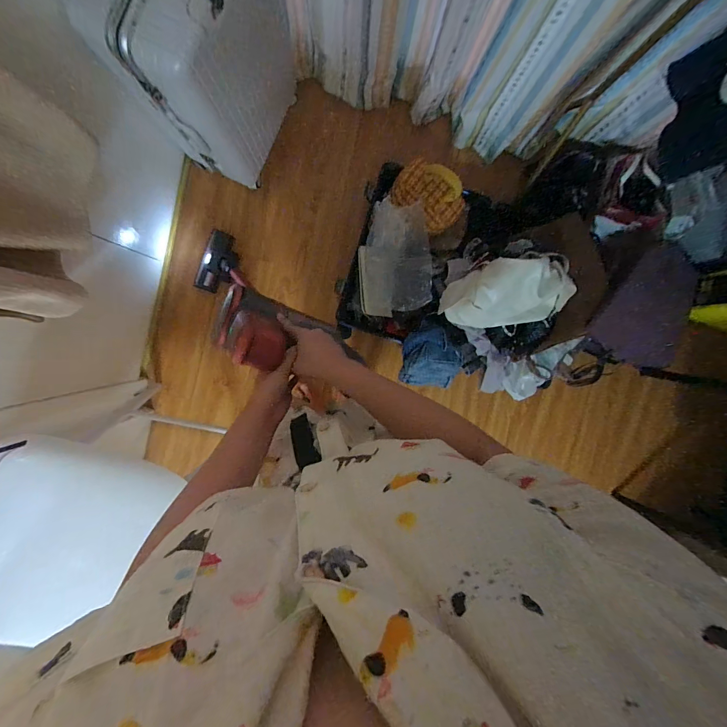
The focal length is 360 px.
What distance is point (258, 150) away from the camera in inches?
46.23

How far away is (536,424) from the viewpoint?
1.274 m

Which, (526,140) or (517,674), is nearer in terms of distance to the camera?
(517,674)

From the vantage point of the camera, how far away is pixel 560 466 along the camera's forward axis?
1.274 m

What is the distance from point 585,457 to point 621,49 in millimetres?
1166

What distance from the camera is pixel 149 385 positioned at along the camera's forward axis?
133.0 cm

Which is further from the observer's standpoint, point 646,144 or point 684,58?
point 646,144

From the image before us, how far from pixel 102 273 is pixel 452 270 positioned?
0.995 meters

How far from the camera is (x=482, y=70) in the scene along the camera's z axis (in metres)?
1.016

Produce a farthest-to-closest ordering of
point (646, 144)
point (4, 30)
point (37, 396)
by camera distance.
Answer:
1. point (646, 144)
2. point (37, 396)
3. point (4, 30)

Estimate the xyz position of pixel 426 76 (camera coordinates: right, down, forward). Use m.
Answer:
(0.200, -0.914, 1.136)

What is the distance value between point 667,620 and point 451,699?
0.113 m

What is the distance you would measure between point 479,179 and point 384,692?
1524 mm

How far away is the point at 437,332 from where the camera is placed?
44.80 inches

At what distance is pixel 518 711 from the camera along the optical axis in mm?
147

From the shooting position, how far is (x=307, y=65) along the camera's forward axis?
1164 millimetres

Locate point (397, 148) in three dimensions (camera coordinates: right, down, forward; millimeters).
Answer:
(124, -796, 1318)

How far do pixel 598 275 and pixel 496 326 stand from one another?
1.327ft

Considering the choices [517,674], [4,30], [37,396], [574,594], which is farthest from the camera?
[37,396]

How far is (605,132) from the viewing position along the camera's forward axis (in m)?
1.193

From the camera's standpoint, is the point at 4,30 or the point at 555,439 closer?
the point at 4,30

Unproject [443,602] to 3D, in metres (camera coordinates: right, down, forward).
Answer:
(0.042, 0.125, 0.186)

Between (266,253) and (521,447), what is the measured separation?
1178 millimetres
